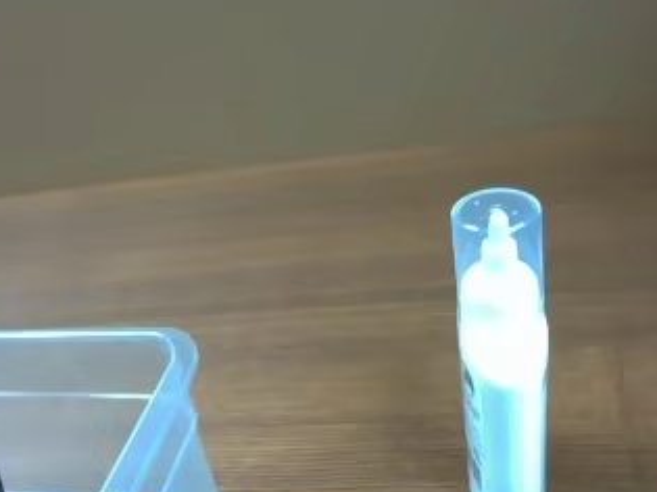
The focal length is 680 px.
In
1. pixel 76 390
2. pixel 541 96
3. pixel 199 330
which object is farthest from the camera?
pixel 541 96

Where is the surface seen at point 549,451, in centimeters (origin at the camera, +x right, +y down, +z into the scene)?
(10.0, 9.3, 30.2)

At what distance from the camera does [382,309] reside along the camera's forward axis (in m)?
0.415

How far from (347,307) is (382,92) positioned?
9.23 inches

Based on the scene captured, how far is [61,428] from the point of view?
0.316 meters

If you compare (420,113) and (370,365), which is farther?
(420,113)

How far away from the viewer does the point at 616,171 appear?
19.75 inches

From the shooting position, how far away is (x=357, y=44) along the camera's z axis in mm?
562

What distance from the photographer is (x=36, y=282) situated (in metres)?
0.526

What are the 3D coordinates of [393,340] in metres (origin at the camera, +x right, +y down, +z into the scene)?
(0.038, 0.055, 0.389)

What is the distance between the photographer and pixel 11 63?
605 mm

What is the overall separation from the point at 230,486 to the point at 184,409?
3.39 inches

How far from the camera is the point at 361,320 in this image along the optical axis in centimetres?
41.1

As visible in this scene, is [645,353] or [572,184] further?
[572,184]

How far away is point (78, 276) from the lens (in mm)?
523

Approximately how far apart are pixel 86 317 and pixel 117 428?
177mm

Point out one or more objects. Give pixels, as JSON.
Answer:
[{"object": "small clear bottle", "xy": [501, 359]}]

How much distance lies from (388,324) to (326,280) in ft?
0.222
